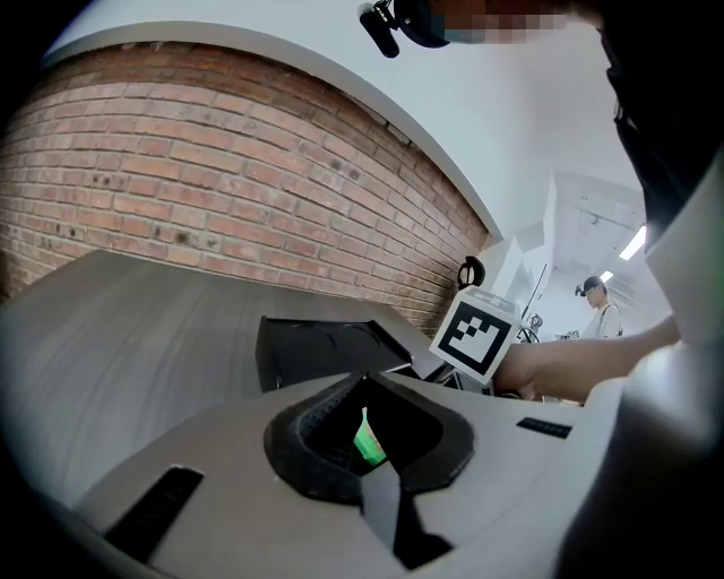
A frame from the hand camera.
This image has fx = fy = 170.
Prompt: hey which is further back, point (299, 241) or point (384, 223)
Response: point (384, 223)

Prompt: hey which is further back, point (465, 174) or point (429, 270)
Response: point (429, 270)

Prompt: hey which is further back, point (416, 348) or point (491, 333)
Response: point (416, 348)

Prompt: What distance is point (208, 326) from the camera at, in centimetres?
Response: 25.3

